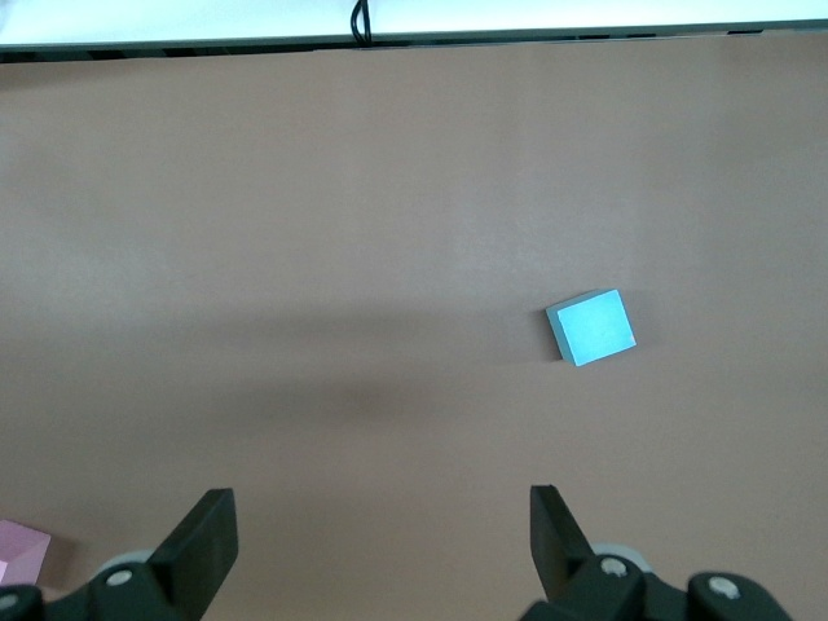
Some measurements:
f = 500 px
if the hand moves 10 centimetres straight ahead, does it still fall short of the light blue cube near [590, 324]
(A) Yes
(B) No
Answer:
A
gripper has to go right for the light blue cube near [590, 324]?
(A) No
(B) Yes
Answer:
B
